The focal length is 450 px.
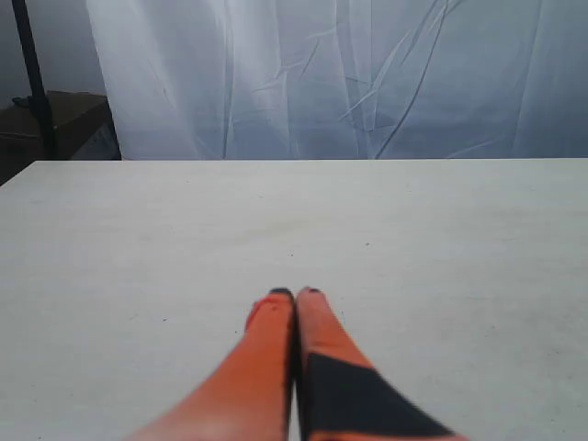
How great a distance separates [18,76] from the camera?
0.89 m

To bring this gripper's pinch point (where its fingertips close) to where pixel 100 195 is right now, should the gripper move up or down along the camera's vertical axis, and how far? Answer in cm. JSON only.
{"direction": "up", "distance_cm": 3.8}

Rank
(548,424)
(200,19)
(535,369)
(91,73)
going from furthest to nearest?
(91,73) > (200,19) > (535,369) > (548,424)

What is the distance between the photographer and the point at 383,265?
1.508ft

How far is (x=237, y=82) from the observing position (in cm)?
78.7

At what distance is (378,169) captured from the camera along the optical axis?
66.9 cm

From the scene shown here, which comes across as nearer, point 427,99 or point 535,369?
point 535,369

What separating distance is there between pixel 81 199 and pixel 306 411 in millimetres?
589

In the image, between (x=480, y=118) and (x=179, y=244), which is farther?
(x=480, y=118)

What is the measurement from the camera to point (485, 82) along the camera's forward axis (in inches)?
30.36

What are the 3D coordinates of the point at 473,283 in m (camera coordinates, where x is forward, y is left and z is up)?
(0.434, -0.173, -0.079)

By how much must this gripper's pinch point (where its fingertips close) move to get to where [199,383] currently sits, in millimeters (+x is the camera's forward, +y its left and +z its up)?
(219, 70, -104)

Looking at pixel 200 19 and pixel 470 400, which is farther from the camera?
pixel 200 19

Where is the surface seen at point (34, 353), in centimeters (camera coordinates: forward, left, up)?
(36.7, 20.7, -12.3)

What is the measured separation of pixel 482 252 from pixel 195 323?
0.30 metres

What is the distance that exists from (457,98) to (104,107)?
70.5 cm

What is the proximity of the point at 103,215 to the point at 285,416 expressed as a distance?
0.55 metres

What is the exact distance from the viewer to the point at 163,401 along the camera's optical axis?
1.069ft

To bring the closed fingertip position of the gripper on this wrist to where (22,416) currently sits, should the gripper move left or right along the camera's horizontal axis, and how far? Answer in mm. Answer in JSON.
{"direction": "left", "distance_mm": 190}

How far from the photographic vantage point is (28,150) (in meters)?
0.81

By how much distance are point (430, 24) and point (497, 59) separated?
12.8 cm

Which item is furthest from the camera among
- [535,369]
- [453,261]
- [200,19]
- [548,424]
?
[200,19]

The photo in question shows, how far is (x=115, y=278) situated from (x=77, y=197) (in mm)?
207

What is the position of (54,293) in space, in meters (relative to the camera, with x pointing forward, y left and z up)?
(0.433, 0.225, -0.088)

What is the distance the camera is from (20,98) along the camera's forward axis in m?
0.83

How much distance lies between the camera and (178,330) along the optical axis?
0.39 meters

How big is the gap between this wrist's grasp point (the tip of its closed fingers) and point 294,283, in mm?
323
